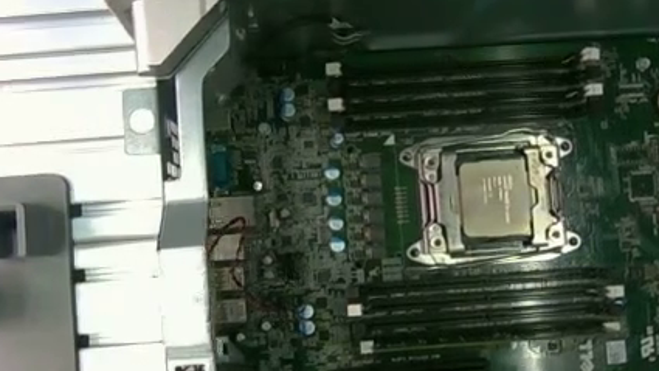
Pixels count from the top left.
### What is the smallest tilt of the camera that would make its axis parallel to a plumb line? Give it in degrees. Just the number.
8

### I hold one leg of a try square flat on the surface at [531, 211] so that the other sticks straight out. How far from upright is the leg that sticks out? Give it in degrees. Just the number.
9

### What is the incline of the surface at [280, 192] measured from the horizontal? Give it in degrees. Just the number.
1

